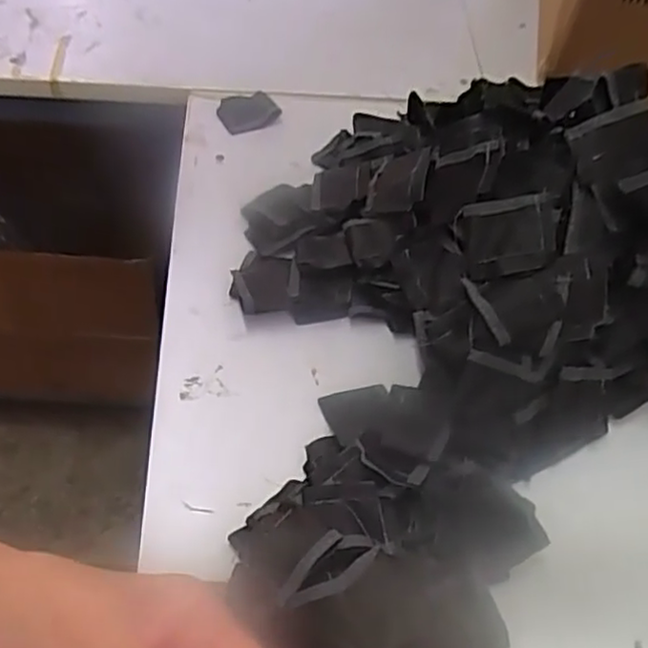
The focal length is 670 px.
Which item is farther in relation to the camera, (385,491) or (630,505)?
(630,505)

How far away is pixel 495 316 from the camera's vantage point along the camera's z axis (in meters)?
0.440

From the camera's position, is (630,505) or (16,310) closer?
(630,505)

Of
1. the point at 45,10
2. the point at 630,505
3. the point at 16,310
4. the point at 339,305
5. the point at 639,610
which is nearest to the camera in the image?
the point at 639,610

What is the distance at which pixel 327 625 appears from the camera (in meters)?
0.335

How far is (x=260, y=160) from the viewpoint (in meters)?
0.633

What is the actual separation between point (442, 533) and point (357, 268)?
21.1cm

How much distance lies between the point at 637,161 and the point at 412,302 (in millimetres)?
161

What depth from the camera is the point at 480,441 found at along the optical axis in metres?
0.432

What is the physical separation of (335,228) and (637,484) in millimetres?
286

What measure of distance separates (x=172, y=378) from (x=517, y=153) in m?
0.276

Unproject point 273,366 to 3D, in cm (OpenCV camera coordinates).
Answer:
(-3.9, 3.3, 47.7)

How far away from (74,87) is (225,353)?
38.5cm

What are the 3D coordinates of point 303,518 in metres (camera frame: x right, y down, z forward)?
(-0.013, 0.113, 0.371)

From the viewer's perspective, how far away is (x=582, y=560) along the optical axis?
0.410 metres

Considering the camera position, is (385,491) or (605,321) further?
(605,321)

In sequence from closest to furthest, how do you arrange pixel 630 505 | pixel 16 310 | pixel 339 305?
pixel 630 505, pixel 339 305, pixel 16 310

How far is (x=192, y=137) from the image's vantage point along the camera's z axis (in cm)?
64.7

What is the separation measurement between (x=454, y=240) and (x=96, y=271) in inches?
22.65

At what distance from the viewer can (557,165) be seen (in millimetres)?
466

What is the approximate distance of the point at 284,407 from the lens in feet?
1.493

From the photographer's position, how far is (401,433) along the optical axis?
433mm

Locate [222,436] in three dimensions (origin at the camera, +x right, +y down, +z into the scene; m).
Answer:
(-0.070, 0.078, 0.439)
